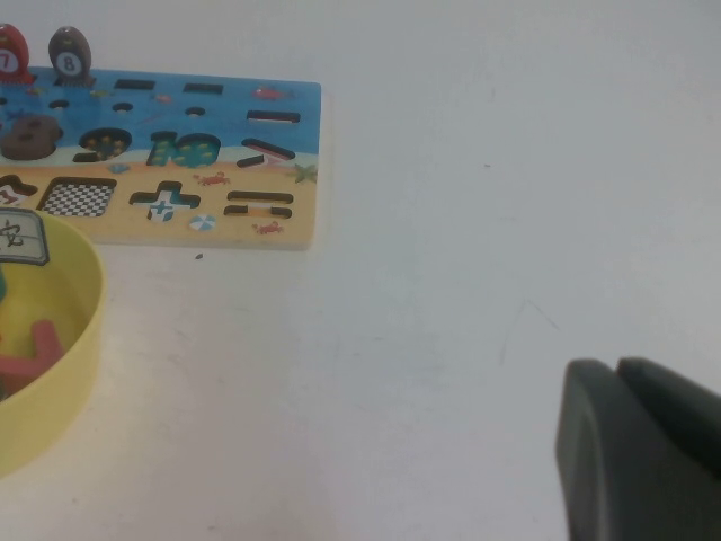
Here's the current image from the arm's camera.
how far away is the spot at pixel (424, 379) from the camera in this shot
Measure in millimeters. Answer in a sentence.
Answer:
Looking through the camera, the spot at pixel (424, 379) is about 292 mm away.
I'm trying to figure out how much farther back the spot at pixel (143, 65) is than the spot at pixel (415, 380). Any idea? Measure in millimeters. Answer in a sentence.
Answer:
With the spot at pixel (415, 380) set to zero depth, the spot at pixel (143, 65) sits at 208 mm.
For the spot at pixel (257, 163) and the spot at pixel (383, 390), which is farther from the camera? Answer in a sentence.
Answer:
As for the spot at pixel (257, 163) and the spot at pixel (383, 390), the farther away is the spot at pixel (257, 163).
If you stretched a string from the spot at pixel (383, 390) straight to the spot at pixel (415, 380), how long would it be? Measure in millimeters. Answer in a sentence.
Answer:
The segment joining the spot at pixel (383, 390) and the spot at pixel (415, 380) has a length of 15 mm.
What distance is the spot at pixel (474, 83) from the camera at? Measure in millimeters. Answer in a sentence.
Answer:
Looking through the camera, the spot at pixel (474, 83) is about 500 mm away.
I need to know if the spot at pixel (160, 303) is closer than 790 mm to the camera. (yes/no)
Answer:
yes
